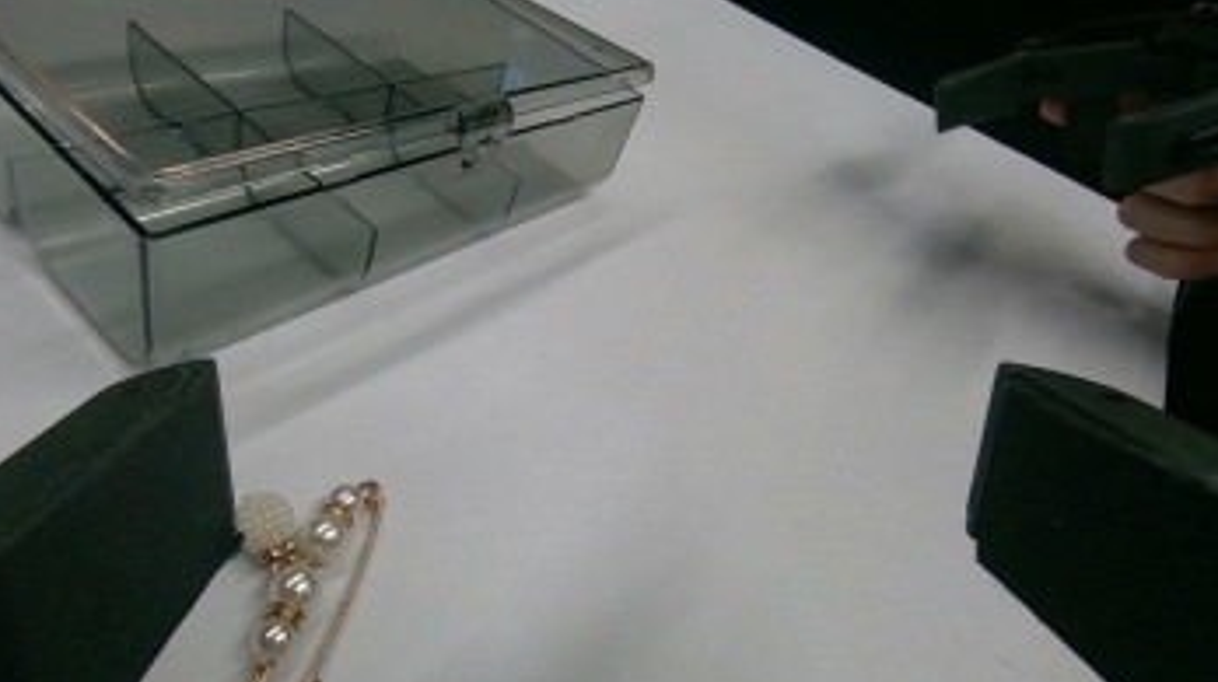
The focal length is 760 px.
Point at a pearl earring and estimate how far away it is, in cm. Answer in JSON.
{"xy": [292, 554], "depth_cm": 15.1}
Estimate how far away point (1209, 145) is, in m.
0.25
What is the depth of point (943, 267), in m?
0.35
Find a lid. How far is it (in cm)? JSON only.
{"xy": [236, 75], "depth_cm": 27.7}
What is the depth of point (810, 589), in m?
0.19
